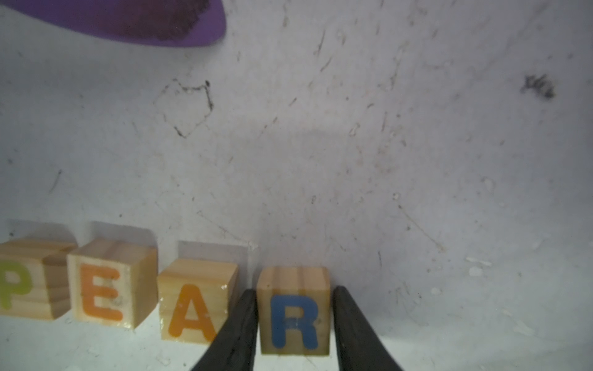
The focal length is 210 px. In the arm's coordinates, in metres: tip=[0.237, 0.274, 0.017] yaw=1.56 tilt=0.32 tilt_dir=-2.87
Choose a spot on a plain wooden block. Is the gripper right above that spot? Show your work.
Plain wooden block: pixel (196, 283)
Going straight down, the gripper lands at: (294, 300)
Offset right in the image ≈ -0.040 m
Offset up in the image ≈ 0.012 m
Image right, in the arm's axes = (cos(yaw), sin(yaw)) = (cos(1.56), sin(1.56)) = (0.011, 1.000)
Image up, in the arm's axes = (-sin(yaw), cos(yaw)) = (-1.000, 0.011)
Move = offset right × image right + offset up × image up = -0.040 × (0.011, 1.000) + 0.012 × (-1.000, 0.011) = (-0.012, -0.040) m
Target = tip + move = (0.237, 0.274) + (-0.012, -0.040) = (0.225, 0.234) m
Distance to move = √((-0.012)² + (-0.040)²) = 0.042 m
Lined up (within 0.02 m)? 0.042 ≥ 0.02, so no
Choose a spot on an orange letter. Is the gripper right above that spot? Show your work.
Orange letter: pixel (89, 271)
Going straight down, the gripper lands at: (294, 300)
Offset right in the image ≈ -0.086 m
Offset up in the image ≈ 0.014 m
Image right, in the arm's axes = (cos(yaw), sin(yaw)) = (cos(1.56), sin(1.56)) = (0.011, 1.000)
Image up, in the arm's axes = (-sin(yaw), cos(yaw)) = (-1.000, 0.011)
Move = offset right × image right + offset up × image up = -0.086 × (0.011, 1.000) + 0.014 × (-1.000, 0.011) = (-0.015, -0.086) m
Target = tip + move = (0.237, 0.274) + (-0.015, -0.086) = (0.222, 0.188) m
Distance to move = √((-0.015)² + (-0.086)²) = 0.087 m
Lined up (within 0.02 m)? 0.087 ≥ 0.02, so no
